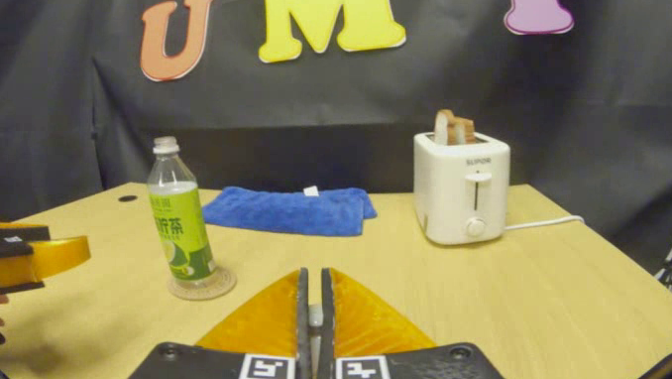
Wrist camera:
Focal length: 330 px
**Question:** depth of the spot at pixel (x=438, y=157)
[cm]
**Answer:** It's 44.5 centimetres away.

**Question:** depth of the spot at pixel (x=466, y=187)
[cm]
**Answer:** It's 43.4 centimetres away.

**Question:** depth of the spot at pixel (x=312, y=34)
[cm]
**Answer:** It's 67.4 centimetres away.

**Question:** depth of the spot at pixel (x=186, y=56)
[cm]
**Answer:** It's 79.7 centimetres away.

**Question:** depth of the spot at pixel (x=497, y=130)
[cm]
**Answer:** It's 62.9 centimetres away.

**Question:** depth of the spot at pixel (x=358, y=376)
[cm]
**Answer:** It's 7.2 centimetres away.

